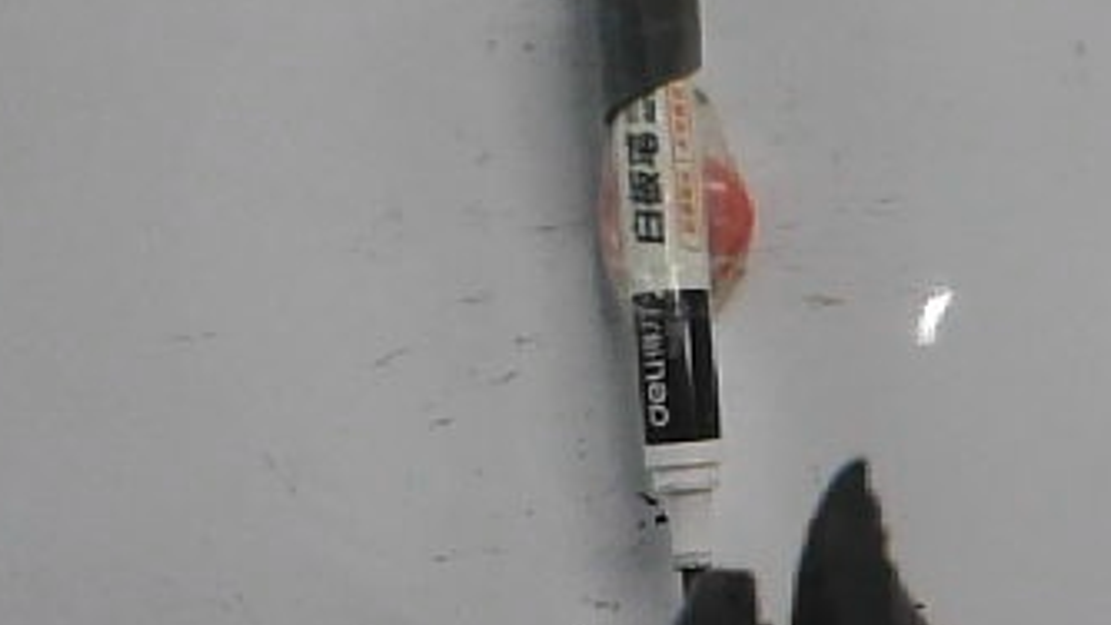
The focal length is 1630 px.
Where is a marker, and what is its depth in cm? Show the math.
Pixel: (656, 204)
Opposite edges: (604, 227), (713, 221)
Apparent size = sqrt((713 - 604)^2 + (227 - 221)^2) = 109 px
Actual size ≈ 2.0 cm
Depth = focal length * actual size / apparent size = 1630 * 2.0 / 109 = 29.9 cm
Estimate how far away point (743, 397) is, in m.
0.316
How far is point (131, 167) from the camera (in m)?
0.315
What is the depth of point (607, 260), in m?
0.302
